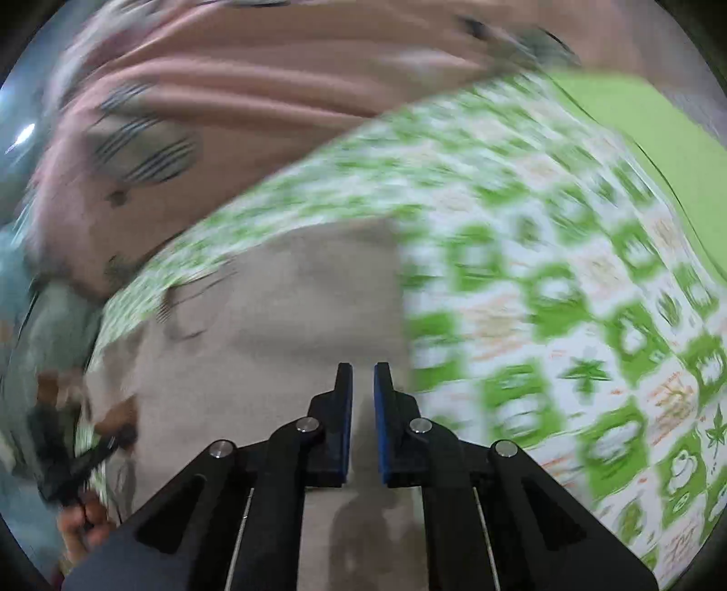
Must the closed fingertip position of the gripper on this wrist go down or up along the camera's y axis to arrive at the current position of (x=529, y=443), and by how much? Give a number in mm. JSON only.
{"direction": "down", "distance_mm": 32}

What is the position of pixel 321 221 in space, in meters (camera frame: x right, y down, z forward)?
(-0.037, -0.075, 0.258)

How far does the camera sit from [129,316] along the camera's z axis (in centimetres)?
38.6

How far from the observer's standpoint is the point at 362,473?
0.121 metres

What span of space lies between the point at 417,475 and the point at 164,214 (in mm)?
493

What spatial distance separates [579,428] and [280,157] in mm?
408

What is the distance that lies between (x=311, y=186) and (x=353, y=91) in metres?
0.134

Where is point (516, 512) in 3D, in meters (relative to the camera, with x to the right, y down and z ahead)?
(0.036, 0.049, 0.043)

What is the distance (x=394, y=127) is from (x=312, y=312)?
236 mm

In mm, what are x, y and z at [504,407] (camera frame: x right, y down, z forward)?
(73, 54, 120)

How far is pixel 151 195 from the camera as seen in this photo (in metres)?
0.331

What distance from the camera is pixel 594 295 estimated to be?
120 millimetres

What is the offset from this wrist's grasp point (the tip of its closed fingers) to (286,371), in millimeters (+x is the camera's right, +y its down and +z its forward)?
(-51, 12, 51)

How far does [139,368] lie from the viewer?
28.8 cm

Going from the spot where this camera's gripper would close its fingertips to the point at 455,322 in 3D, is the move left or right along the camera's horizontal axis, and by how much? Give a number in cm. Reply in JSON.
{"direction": "right", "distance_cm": 5.4}

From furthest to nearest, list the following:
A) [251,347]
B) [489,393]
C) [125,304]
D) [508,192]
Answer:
[125,304], [251,347], [508,192], [489,393]

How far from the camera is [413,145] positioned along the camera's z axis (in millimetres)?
263

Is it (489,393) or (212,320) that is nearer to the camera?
(489,393)

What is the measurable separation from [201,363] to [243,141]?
11.09 inches

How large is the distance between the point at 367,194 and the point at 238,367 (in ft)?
0.622

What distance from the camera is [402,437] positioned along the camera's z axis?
0.076m

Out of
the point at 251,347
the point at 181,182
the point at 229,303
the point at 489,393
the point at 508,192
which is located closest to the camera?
the point at 489,393

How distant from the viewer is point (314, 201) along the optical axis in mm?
291

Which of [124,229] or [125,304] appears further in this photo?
[125,304]

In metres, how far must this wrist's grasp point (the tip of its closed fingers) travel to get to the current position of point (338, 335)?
0.043

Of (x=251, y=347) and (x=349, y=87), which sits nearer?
(x=251, y=347)

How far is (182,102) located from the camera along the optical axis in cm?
24.2
